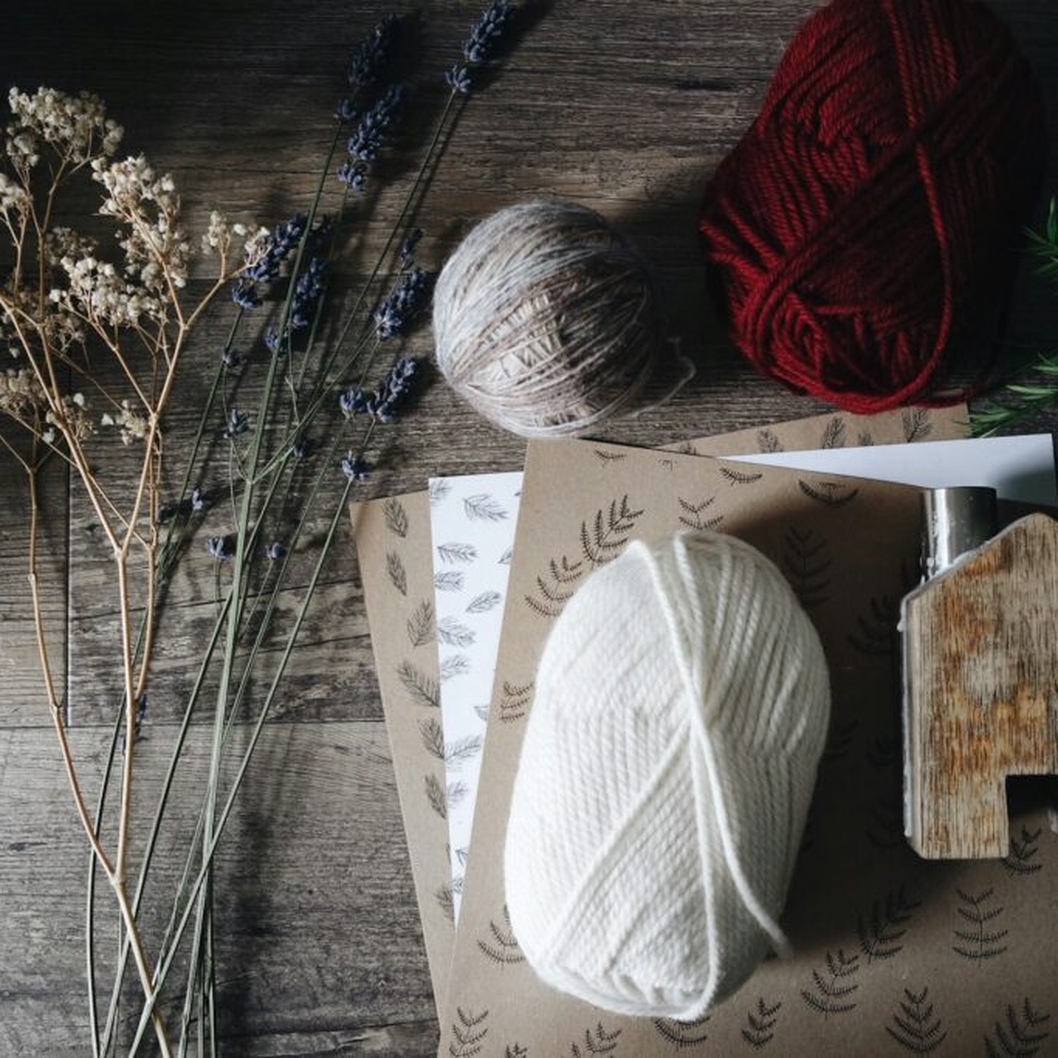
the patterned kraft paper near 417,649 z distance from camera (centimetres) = 50
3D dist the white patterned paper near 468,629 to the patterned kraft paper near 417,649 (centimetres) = 2
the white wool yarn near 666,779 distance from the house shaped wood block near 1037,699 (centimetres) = 12
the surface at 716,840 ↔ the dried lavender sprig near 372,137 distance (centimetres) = 27
